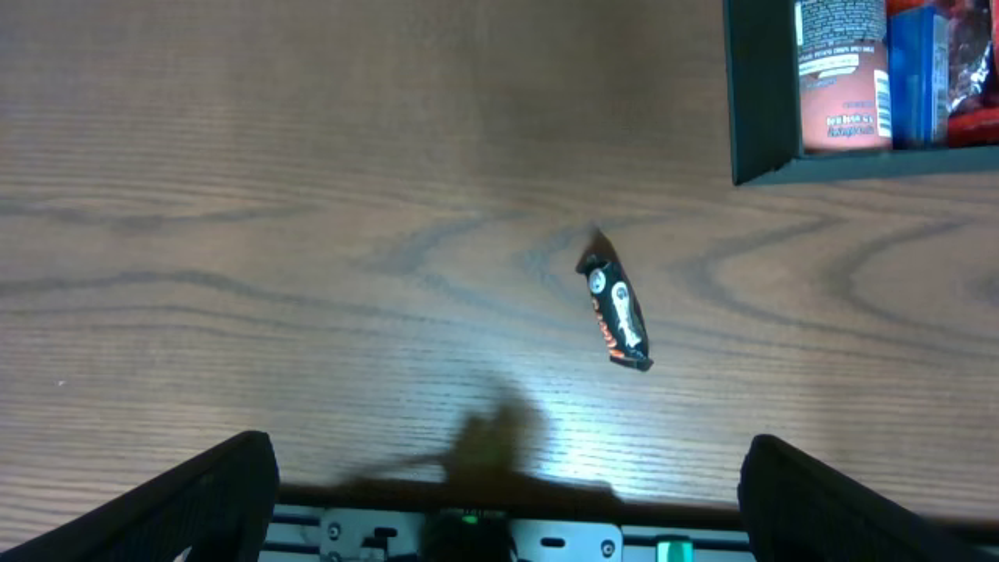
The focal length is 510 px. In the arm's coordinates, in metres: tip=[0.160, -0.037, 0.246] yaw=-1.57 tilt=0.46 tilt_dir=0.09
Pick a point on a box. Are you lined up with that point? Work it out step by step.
Box: at (771, 161)
Spot straight below the gripper: (517, 331)
Gap right in the picture ≈ 0.146 m
Gap up in the picture ≈ 0.104 m
Picture right, in the arm's axes = (cos(yaw), sin(yaw)) = (cos(-1.57), sin(-1.57)) = (0.001, -1.000)
Picture up, in the arm's axes = (-sin(yaw), cos(yaw)) = (1.000, 0.001)
Move = gap right × picture right + gap up × picture up = 0.146 × (0.001, -1.000) + 0.104 × (1.000, 0.001) = (0.104, -0.146) m
Goal = tip + move = (0.160, -0.037) + (0.104, -0.146) = (0.264, -0.183) m
Distance to move = √(0.104² + (-0.146)²) = 0.179 m
Lined up (within 0.02 m)? 0.179 ≥ 0.02, so no
